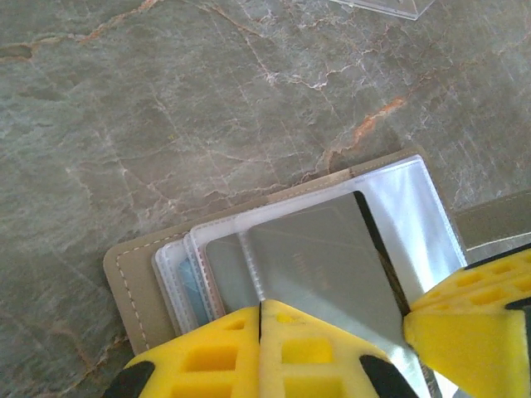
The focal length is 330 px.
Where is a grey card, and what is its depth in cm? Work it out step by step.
Position in the image: (224, 252)
Edges: (214, 279), (247, 268)
Apparent size = sqrt((247 - 214)^2 + (279 - 268)^2) = 35 px
Actual size ≈ 1.1 cm
Distance = focal length * actual size / apparent size = 330 * 1.1 / 35 = 10.4 cm
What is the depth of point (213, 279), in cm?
9.8
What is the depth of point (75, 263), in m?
0.088
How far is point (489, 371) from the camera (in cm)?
9.7
